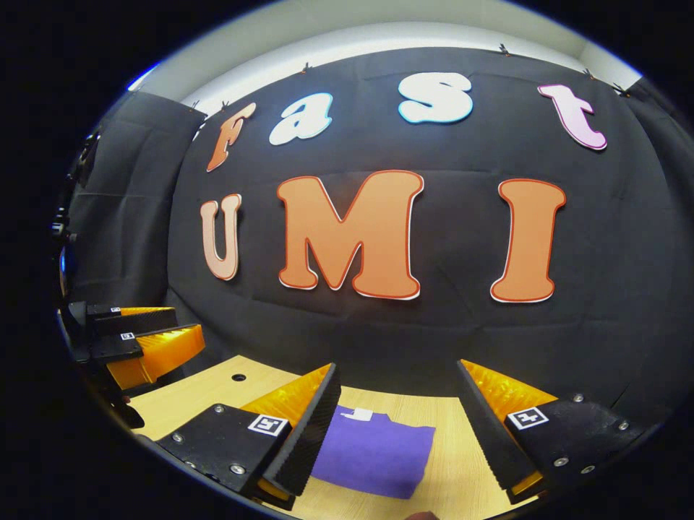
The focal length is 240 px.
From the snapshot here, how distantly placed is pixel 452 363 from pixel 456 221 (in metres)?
0.399

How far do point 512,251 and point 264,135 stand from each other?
781 mm

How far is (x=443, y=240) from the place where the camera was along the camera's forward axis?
1.451 ft

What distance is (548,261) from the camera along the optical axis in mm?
357

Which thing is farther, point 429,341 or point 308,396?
point 429,341

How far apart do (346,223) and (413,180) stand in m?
0.182

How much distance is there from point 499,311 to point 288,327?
56.4 cm

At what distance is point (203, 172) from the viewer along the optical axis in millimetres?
742

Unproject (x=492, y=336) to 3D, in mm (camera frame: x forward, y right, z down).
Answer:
(436, 333, 206)

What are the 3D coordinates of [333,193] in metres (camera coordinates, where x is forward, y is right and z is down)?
(0.521, -0.035, -0.175)

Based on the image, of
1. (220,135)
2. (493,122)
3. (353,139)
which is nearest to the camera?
(493,122)

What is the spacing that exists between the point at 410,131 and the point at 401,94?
0.144 meters

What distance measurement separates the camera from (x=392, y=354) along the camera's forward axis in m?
0.542

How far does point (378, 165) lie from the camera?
1.557ft

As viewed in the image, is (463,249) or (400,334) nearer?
(463,249)

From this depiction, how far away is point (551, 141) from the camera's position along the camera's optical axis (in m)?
0.302

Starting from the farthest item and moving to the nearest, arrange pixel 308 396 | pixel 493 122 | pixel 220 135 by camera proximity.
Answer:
pixel 220 135 → pixel 493 122 → pixel 308 396

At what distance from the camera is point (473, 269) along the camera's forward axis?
0.429 m

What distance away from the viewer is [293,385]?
0.371 feet

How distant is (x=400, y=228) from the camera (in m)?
0.471

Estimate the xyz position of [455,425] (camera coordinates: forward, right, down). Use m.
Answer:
(0.400, 0.252, 0.483)

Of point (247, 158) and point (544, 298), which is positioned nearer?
point (544, 298)

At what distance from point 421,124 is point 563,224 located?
411mm
